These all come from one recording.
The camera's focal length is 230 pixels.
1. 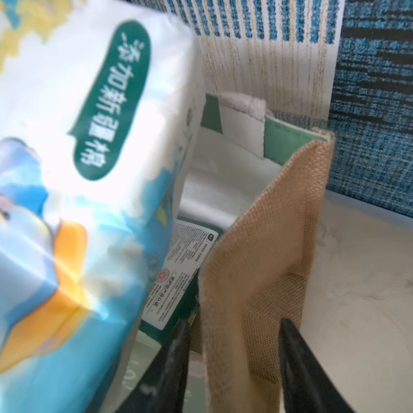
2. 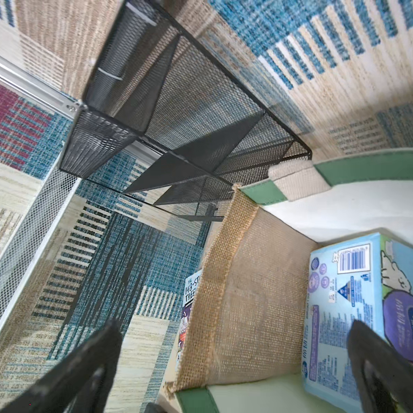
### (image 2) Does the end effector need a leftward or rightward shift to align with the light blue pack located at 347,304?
Right.

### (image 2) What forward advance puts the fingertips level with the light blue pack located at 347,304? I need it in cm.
9.8 cm.

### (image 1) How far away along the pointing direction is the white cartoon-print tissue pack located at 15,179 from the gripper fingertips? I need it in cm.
1.0 cm.

